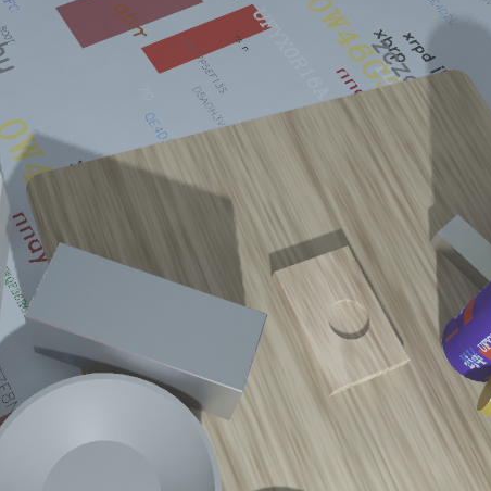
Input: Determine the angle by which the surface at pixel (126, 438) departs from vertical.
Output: 47°.
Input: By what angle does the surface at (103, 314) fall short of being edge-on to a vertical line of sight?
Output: 90°.
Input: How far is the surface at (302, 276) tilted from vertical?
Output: 90°.
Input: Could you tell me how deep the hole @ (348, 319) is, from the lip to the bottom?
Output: 0.4 centimetres.
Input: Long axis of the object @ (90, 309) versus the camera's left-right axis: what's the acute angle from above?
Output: 17°.
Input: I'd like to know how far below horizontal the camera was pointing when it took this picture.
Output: 62°.
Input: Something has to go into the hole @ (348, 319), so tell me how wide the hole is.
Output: 3.1 centimetres.
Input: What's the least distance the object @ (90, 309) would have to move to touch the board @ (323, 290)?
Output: 3.7 centimetres.
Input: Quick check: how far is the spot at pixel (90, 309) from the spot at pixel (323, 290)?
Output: 17.7 centimetres.
